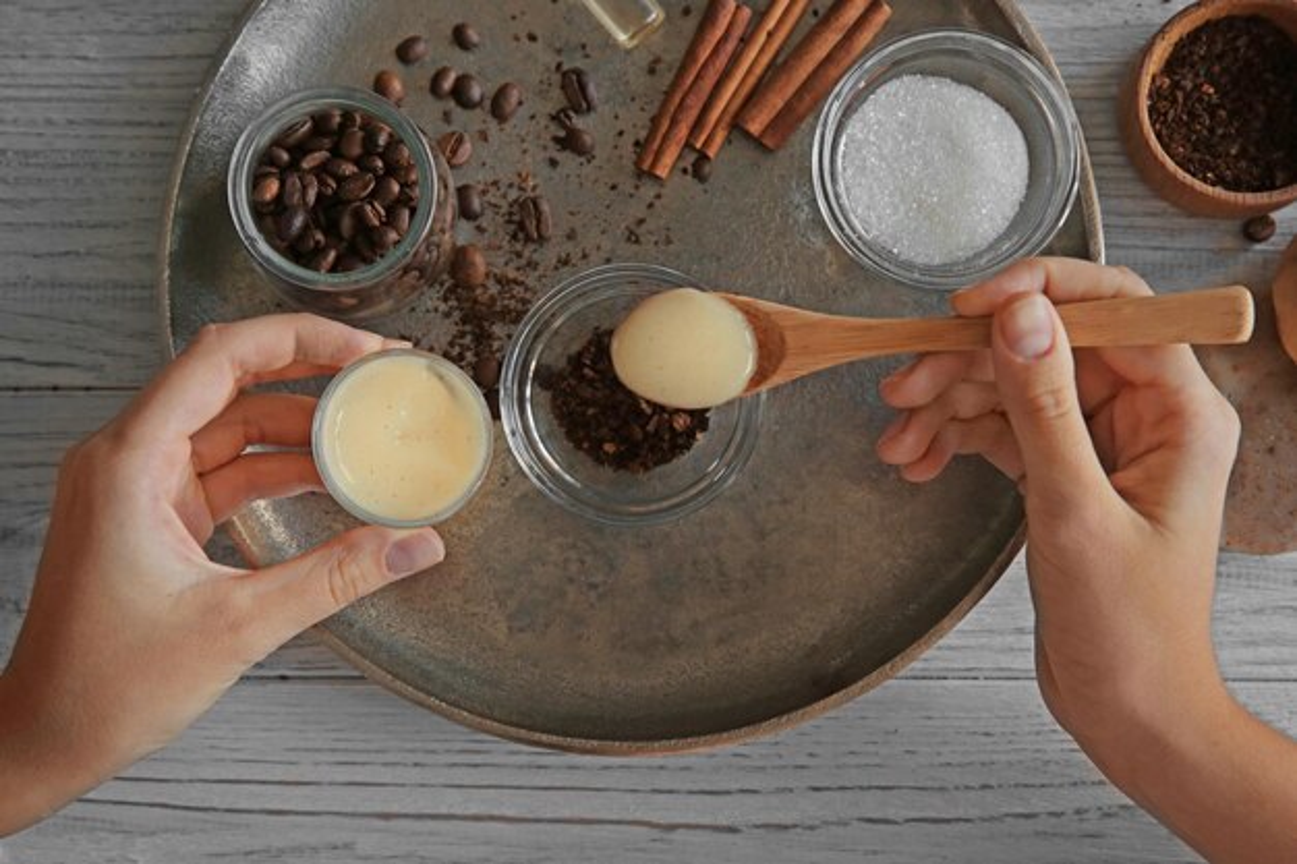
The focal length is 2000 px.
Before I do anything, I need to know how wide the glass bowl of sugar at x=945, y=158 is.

0.084 m

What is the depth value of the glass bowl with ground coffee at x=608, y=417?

0.623 m

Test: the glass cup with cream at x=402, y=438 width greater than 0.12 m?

no

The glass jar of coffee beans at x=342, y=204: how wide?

0.071 m

